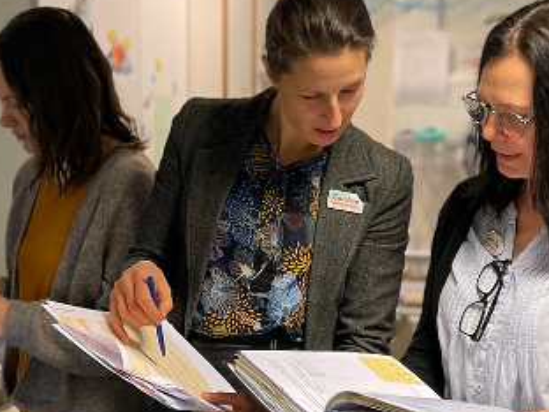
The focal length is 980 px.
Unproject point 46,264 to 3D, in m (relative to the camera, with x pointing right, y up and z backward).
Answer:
(-0.45, -0.12, -1.93)

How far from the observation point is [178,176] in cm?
170

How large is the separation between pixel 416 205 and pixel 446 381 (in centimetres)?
266

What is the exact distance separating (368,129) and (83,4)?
6.35ft

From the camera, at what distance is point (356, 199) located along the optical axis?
1596 millimetres

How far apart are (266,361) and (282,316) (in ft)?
0.84

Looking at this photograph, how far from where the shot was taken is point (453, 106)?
4.01m

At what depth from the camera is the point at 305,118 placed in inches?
60.2

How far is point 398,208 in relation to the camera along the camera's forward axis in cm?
164

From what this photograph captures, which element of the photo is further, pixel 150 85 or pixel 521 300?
pixel 150 85

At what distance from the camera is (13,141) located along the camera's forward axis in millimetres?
2477

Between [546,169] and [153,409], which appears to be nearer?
[546,169]

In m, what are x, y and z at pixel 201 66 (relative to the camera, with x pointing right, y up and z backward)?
(-0.26, 0.49, -3.44)

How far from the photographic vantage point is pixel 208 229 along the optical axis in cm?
161

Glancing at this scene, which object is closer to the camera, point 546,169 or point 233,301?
point 546,169

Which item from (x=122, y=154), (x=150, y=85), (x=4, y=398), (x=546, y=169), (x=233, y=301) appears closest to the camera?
(x=546, y=169)

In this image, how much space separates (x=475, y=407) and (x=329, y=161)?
562mm

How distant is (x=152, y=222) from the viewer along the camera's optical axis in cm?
170

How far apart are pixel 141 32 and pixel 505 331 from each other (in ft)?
6.13

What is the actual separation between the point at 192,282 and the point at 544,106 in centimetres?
62

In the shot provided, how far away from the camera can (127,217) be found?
1843 millimetres

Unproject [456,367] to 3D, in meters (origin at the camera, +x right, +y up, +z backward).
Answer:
(0.26, -0.23, -1.44)

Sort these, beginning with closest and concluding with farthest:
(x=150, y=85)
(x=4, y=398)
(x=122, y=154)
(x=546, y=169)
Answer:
(x=546, y=169)
(x=122, y=154)
(x=4, y=398)
(x=150, y=85)
